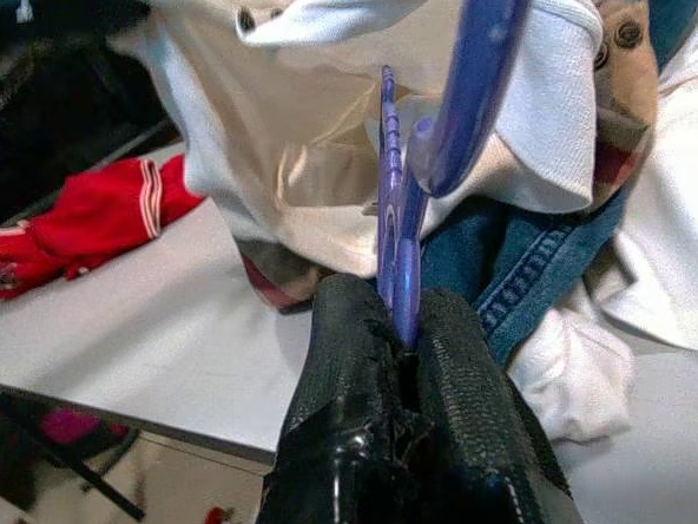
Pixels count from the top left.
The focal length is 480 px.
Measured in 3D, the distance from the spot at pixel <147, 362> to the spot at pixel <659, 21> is 36.7 centimetres.
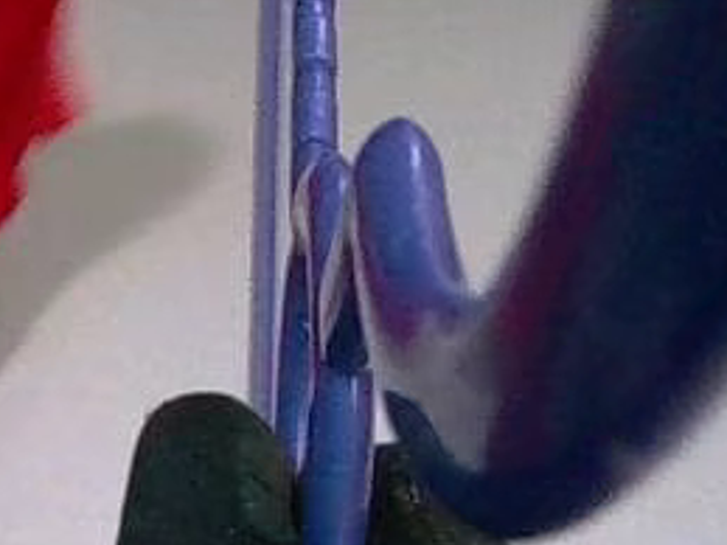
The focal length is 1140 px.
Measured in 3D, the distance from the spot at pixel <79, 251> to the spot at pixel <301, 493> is 37.0 centimetres.
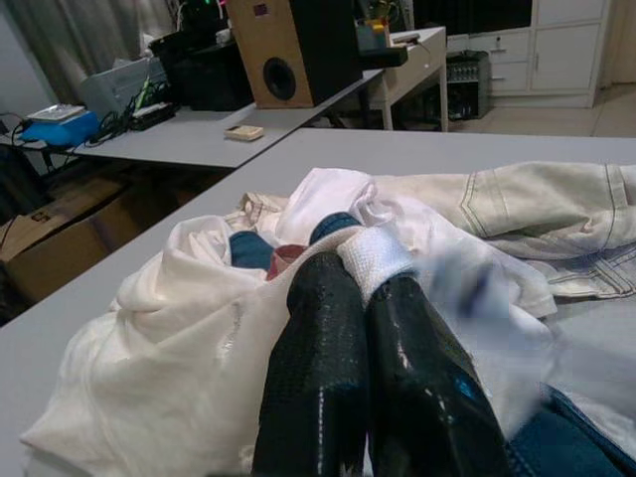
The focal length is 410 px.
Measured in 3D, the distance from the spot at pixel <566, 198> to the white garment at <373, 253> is 40.5 centimetres.
